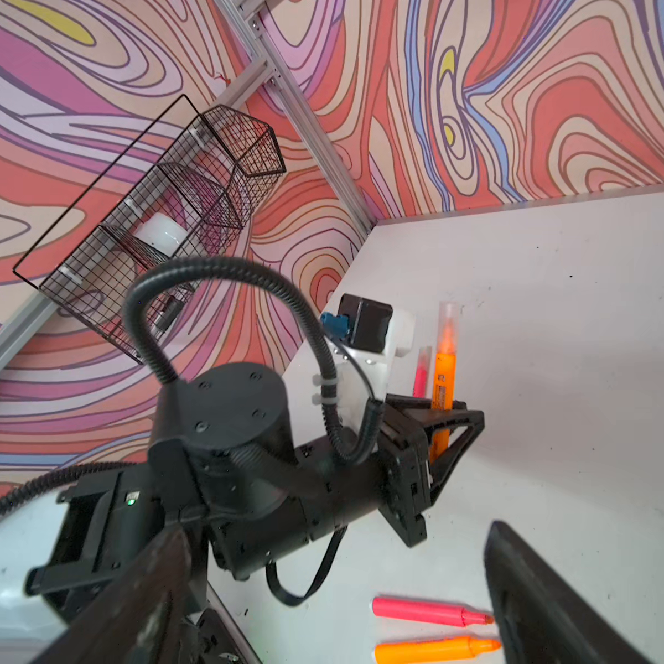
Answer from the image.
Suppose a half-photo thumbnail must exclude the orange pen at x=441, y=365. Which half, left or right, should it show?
left
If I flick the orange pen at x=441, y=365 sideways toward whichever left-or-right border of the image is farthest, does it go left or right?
left
